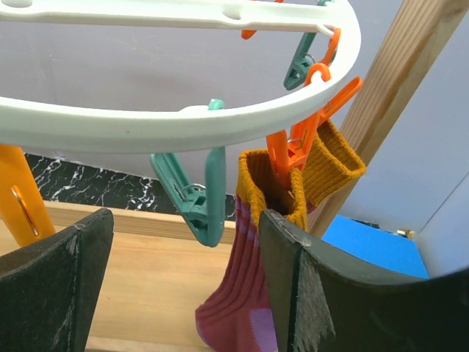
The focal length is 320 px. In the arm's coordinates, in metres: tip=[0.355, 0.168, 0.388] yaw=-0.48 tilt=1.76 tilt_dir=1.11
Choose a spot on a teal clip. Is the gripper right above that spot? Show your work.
Teal clip: pixel (197, 199)
Spot straight below the gripper: (184, 215)
Error right in the picture ~ 0.005 m
Error up in the picture ~ 0.004 m
Picture right, in the arm's axes = (cos(yaw), sin(yaw)) = (cos(-0.48), sin(-0.48)) = (0.887, -0.462)
Picture up, in the arm's axes = (-sin(yaw), cos(yaw)) = (0.462, 0.887)
Move = error right * picture right + error up * picture up = 0.005 * (0.887, -0.462) + 0.004 * (0.462, 0.887) = (0.006, 0.001) m
Target = tip + move = (0.355, 0.168) + (0.006, 0.001) = (0.361, 0.169) m
Distance to move = sqrt(0.006**2 + 0.001**2) = 0.006 m
Lined up (within 0.02 m)? 0.006 < 0.02, so yes
